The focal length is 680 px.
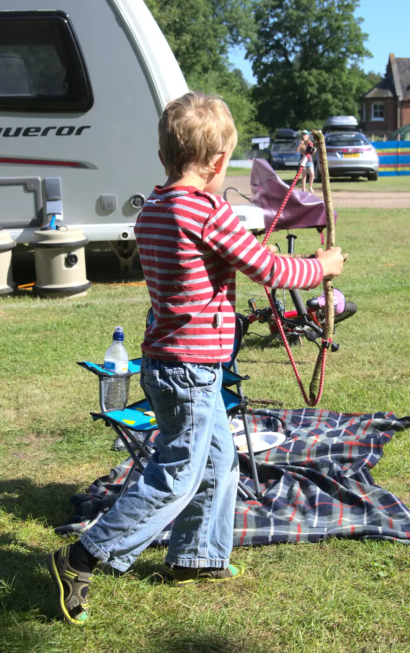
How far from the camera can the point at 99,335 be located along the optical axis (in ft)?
19.3

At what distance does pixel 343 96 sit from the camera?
62.2m

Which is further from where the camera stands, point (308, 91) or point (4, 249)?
point (308, 91)

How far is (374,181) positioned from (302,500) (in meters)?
23.9

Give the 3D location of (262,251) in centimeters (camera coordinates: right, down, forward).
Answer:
(19, -25, 227)

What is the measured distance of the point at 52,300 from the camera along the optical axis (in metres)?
7.19

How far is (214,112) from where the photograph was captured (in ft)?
7.30

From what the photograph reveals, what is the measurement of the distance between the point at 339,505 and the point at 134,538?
1.18 m

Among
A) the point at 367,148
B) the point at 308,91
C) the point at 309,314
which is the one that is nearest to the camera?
the point at 309,314

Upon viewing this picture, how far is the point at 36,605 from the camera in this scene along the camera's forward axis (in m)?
2.42

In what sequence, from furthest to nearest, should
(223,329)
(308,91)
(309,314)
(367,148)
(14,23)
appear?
(308,91) > (367,148) > (14,23) > (309,314) > (223,329)

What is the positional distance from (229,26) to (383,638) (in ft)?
232

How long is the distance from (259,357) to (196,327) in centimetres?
313

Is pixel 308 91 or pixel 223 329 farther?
pixel 308 91

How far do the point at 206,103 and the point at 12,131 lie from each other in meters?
5.31

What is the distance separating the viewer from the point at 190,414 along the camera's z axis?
2260 mm

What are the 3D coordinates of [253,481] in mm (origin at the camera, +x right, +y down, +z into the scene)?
(238, 757, 3338)

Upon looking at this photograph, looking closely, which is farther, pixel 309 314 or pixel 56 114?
pixel 56 114

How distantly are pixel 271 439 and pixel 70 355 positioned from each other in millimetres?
2152

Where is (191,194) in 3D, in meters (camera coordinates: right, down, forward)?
(-0.04, -0.43, 2.21)

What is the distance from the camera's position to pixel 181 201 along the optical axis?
2.20 meters

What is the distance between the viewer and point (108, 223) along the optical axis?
735 centimetres

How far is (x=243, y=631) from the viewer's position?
2.31 metres
